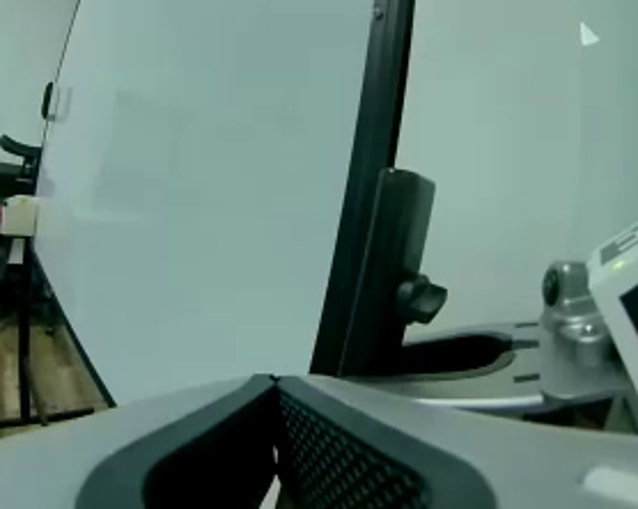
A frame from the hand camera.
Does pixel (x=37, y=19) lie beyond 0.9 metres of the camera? Yes.
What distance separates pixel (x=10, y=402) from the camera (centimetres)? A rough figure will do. 120 centimetres.
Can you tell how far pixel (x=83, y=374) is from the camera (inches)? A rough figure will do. 63 inches.
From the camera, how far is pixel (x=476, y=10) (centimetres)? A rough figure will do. 77 centimetres.
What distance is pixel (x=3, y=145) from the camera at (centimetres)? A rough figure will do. 124 centimetres.
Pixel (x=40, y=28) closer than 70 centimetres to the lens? No.
